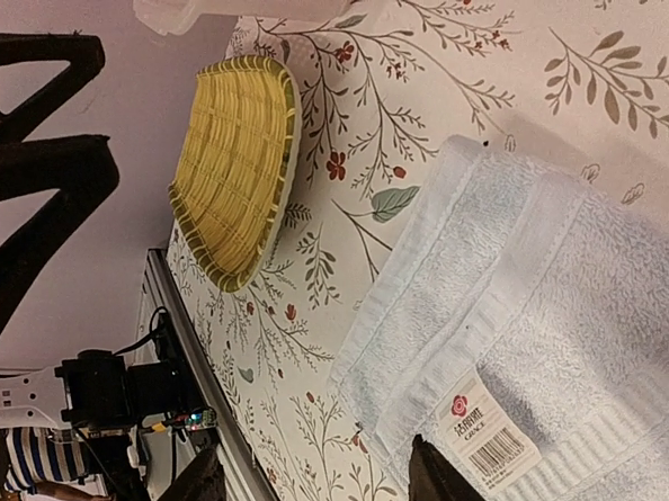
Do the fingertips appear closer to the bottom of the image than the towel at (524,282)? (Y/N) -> Y.
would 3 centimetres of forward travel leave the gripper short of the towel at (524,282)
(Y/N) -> Y.
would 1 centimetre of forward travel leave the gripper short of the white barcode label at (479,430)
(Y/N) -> Y.
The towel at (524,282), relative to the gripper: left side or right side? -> Right.
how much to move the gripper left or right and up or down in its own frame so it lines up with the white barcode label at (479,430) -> Right by 6.7 centimetres and down by 3.2 centimetres.
